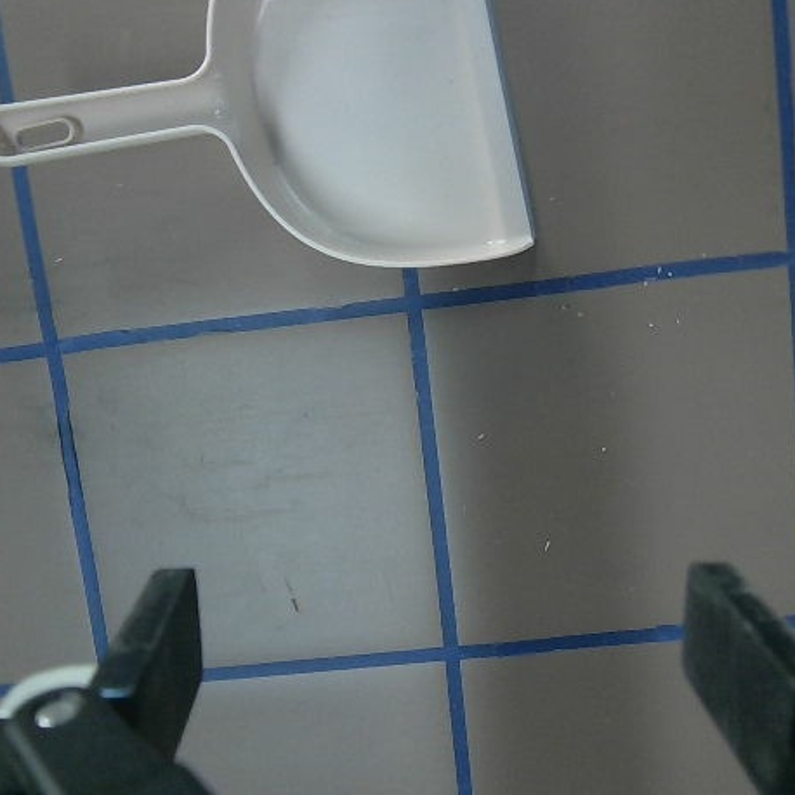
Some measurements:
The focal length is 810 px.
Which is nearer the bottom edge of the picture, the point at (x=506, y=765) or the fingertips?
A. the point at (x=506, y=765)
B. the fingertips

A

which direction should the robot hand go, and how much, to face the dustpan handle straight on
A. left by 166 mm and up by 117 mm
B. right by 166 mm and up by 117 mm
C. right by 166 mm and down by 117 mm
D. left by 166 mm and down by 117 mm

A

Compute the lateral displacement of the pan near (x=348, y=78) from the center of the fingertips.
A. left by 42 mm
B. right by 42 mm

A

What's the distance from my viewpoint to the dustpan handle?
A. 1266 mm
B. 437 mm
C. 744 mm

B

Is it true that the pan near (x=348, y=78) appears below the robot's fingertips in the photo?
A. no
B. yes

A

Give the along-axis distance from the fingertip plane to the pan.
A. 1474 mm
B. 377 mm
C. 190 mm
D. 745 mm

B

